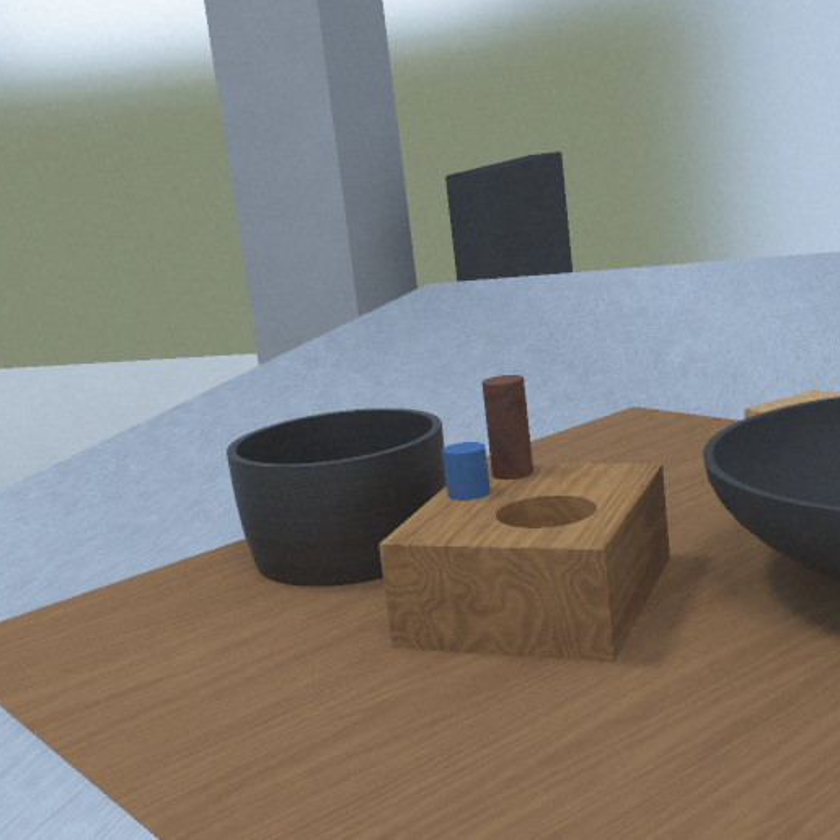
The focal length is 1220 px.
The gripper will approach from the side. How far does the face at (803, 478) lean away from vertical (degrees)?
47 deg.

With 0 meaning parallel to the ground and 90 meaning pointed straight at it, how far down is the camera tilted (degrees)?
13 deg.

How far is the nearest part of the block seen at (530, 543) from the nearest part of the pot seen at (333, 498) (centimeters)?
1.5 cm.

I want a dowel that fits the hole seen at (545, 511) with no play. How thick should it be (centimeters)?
3.9 cm.

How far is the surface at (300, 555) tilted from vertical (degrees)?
9 deg.

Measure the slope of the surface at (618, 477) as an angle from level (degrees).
0 deg.

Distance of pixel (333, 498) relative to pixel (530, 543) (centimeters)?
11.7 cm.

